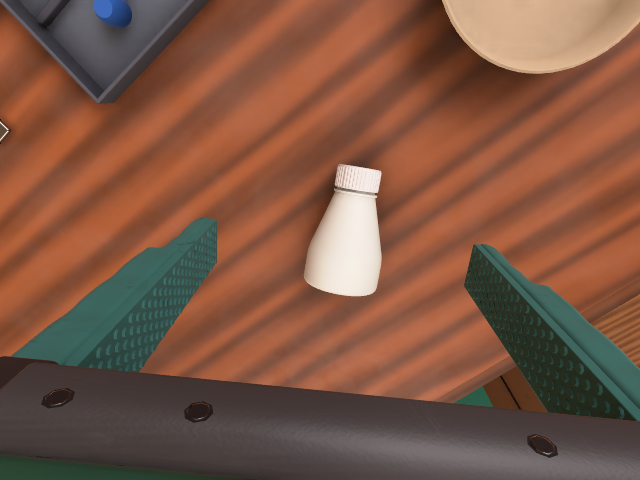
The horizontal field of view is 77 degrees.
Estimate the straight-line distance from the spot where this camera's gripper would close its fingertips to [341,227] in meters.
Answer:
0.075

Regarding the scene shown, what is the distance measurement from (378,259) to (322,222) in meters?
0.048

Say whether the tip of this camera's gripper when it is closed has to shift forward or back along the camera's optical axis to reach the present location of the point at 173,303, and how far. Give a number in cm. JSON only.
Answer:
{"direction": "back", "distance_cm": 5.7}

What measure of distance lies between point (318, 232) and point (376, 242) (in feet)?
0.139

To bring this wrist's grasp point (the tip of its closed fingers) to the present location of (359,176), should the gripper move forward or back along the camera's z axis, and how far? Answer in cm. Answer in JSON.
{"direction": "forward", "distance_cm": 7.2}

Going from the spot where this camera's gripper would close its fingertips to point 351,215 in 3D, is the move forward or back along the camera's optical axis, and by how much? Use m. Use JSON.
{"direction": "forward", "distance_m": 0.073}

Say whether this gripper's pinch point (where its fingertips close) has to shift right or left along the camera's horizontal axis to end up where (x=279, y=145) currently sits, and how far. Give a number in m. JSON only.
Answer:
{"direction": "left", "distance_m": 0.042}

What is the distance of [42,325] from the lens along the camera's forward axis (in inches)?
14.58

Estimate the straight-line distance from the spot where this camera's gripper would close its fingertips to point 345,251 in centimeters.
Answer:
7.0

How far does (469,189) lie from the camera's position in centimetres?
31.2

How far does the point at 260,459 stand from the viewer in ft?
0.201

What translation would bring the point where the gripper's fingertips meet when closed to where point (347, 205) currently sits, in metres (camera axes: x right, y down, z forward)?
(0.008, -0.031, 0.075)

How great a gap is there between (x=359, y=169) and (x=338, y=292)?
0.283 feet

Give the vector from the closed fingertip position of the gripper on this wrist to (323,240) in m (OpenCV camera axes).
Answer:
(-0.009, -0.006, 0.078)

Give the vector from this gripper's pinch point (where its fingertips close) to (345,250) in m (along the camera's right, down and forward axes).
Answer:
(0.006, 0.000, 0.070)

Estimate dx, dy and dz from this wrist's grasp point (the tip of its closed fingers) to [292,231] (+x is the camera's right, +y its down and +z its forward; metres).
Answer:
(-0.034, -0.014, 0.121)

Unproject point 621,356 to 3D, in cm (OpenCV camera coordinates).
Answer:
(8.7, 3.4, 11.7)

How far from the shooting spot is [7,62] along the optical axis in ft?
0.964

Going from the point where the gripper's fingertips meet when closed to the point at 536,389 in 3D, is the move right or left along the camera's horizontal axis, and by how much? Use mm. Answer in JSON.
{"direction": "right", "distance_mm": 60}

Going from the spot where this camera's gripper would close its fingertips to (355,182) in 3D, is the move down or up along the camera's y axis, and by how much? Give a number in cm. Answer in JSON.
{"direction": "up", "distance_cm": 4.7}
